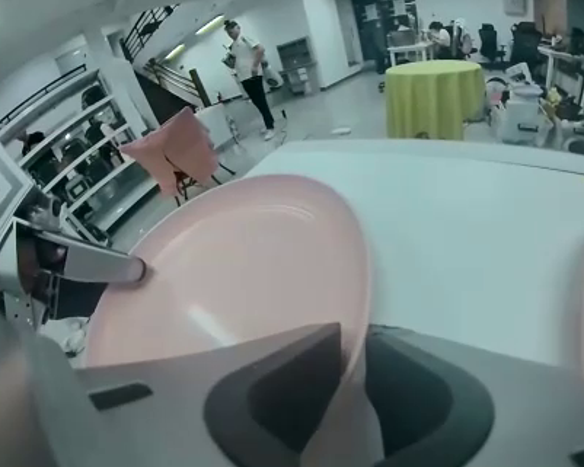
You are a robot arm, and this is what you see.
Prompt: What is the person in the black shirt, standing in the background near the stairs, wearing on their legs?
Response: Dark trousers, but the shirt is white.

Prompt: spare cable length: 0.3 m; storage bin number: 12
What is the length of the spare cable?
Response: 0.3 m

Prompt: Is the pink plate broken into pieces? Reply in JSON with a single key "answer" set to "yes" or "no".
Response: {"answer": "no"}

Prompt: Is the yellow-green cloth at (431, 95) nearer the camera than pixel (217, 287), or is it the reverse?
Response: Pixel (217, 287)

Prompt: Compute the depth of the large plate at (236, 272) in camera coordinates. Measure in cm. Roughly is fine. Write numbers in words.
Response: Eighteen centimetres

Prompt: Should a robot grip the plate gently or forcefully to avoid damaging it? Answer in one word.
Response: Gently

